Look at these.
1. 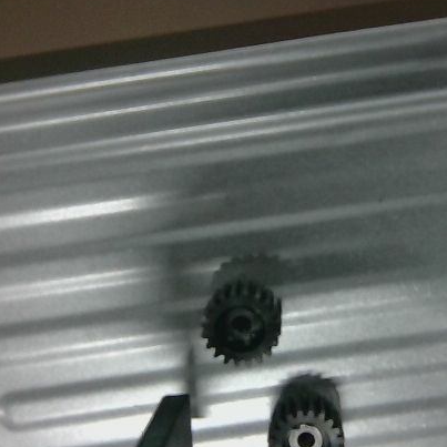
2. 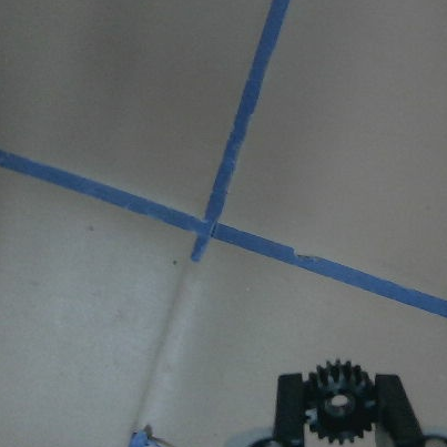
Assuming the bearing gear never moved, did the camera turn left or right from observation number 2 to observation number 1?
right
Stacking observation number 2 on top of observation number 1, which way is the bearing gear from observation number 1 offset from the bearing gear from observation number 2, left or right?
left
